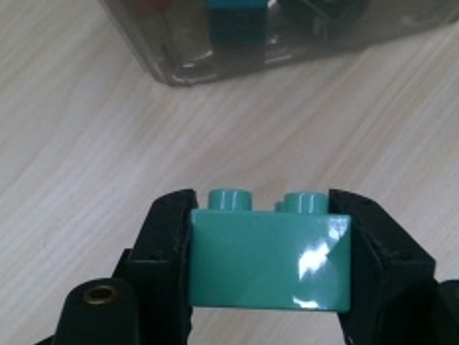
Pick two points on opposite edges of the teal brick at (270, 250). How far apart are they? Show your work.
Actual span: about 2.0 cm
Edge pixels: (268, 308), (272, 212)
Span in the image = sqrt((272 - 268)^2 + (308 - 212)^2) = 96 px
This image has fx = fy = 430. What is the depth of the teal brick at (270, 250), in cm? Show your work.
Depth = focal length * actual span / span in the image = 430 * 2.0 / 96 = 9.0 cm
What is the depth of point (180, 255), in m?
0.079
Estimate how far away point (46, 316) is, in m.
0.225
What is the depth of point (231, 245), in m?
0.091
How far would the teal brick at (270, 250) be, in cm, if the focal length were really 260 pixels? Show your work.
Depth = focal length * actual span / span in the image = 260 * 2.0 / 96 = 5.4 cm
